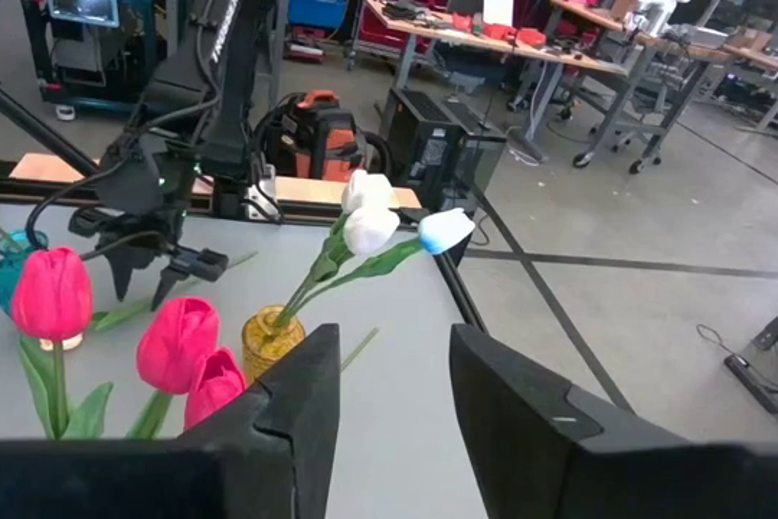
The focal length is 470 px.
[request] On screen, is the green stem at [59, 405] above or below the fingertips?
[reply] below
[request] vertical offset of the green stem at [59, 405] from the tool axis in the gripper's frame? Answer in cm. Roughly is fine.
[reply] 10 down
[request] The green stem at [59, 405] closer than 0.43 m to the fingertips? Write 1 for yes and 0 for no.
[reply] 1
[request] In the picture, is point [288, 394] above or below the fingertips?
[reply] below
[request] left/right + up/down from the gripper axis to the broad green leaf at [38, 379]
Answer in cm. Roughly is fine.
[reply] 17 to the left and 8 down
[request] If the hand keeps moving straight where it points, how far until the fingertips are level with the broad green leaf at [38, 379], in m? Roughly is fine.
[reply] 0.10
